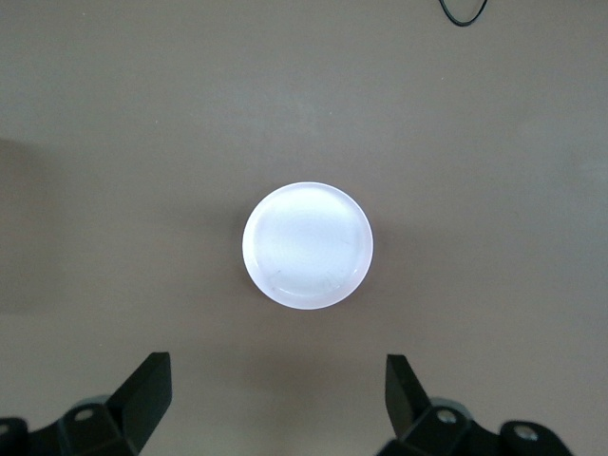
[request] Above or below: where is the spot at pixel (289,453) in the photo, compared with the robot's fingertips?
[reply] In the photo, the spot at pixel (289,453) is below the robot's fingertips.
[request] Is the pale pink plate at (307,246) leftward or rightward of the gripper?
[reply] Going by the photo, right.
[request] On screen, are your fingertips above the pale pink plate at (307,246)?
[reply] No.
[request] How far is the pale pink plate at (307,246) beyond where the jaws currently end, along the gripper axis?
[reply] 367 millimeters in the pointing direction.
